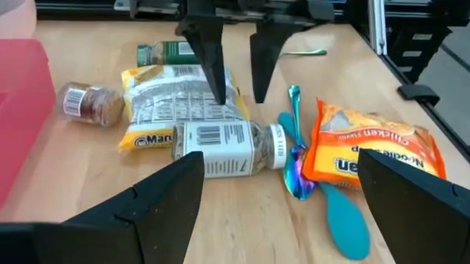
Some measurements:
Comparing the packet seen at (169, 99) with the seasoning jar seen at (243, 147), the fingertips are nearer to the seasoning jar.
